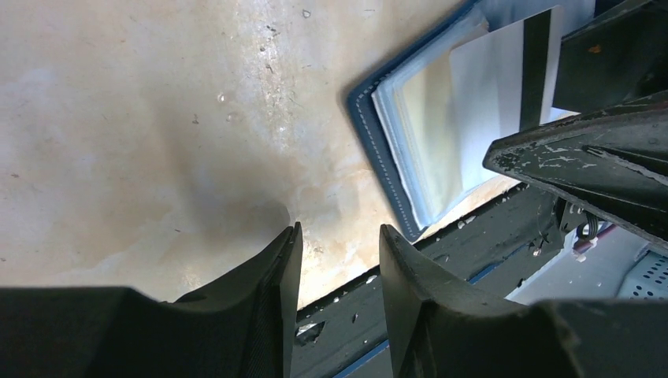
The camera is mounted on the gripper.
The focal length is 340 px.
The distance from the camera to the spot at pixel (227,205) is 13.0 cm.
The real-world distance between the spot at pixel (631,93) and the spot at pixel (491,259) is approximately 15.3 cm.
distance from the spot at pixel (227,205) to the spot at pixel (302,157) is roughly 3.5 cm
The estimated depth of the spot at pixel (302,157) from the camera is 14.0 cm.
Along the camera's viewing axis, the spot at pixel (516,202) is 26.1 cm out.
